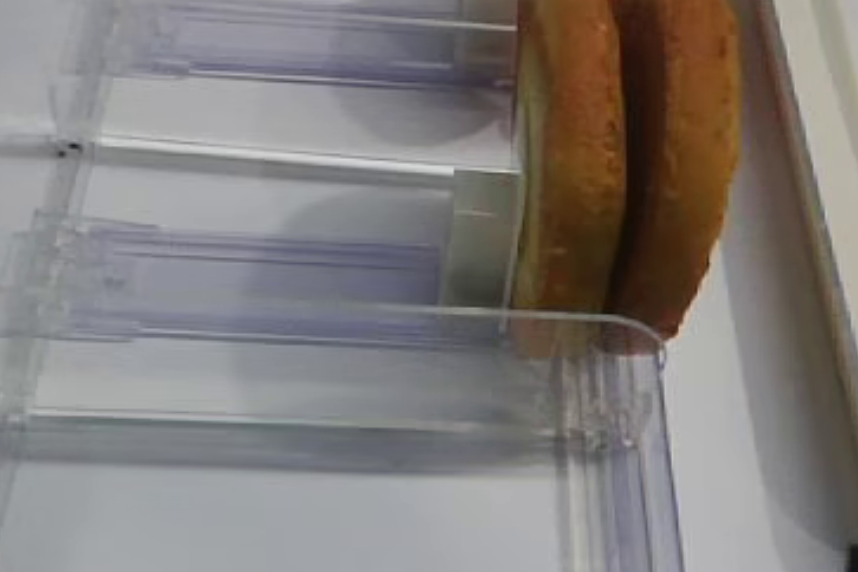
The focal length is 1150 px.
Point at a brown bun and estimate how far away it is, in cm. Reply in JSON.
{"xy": [681, 65], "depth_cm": 26.3}
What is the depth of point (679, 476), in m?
0.321
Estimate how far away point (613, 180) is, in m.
0.264
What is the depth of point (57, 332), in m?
0.333
